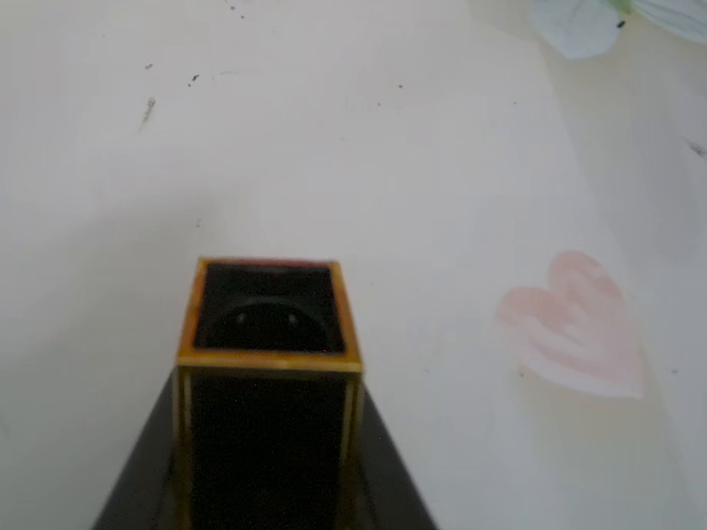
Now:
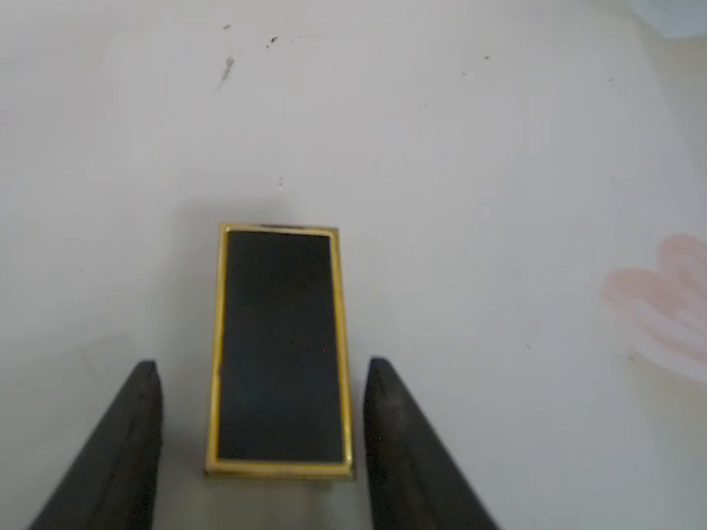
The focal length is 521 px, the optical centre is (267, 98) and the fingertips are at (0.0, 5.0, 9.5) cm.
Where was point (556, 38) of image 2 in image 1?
[466, 63]
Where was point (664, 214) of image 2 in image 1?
[556, 231]
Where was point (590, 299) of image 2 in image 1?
[486, 320]
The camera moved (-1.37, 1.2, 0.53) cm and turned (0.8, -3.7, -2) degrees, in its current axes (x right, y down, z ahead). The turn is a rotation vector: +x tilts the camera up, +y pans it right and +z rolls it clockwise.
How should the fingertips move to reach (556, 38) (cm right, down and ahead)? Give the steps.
Match in image 1: (466, 63)
Lens distortion: small
Without the rotation = (466, 63) rotated by (-0.8, 3.7, 2) degrees = (506, 77)
Disparity in x = 506 - 556 = -50 px
Pixels from centre = 506 - 267 = 239 px
Depth = (focal length * move right - pixels from centre * move ahead) / disparity = (521 * (-1.37) - 239 * 0.53) / (-50) = (-713.77 - 126.67) / (-50) = -840.44 / (-50) = 16.8 cm
Right of the camera = (x - centre x) * depth / focal length = (556 - 267) * 16.8 / 521 = 9.3 cm
Down from the camera = (y - centre y) * depth / focal length = (38 - 98) * 16.8 / 521 = -1.9 cm
From the fingertips = (right, down, depth) - fingertips = (9.3, -1.9, 16.8) - (0.0, 5.0, 9.5) = (9.3, -6.9, 7.3) cm
Between the fingers? no
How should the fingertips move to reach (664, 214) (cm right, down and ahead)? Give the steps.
Match in image 1: (556, 231)
Lens distortion: small
Without the rotation = (556, 231) rotated by (-0.8, 3.7, 2) degrees = (598, 255)
Disparity in x = 598 - 664 = -66 px
Pixels from centre = 598 - 267 = 331 px
Depth = (focal length * move right - pixels from centre * move ahead) / disparity = (521 * (-1.37) - 331 * 0.53) / (-66) = (-713.77 - 175.43) / (-66) = -889.2 / (-66) = 13.5 cm
Right of the camera ~ 10.3 cm
Down from the camera ~ 2.8 cm
From the fingertips = (right, down, depth) - fingertips = (10.3, 2.8, 13.5) - (0.0, 5.0, 9.5) = (10.3, -2.2, 4.0) cm
Between the fingers? no
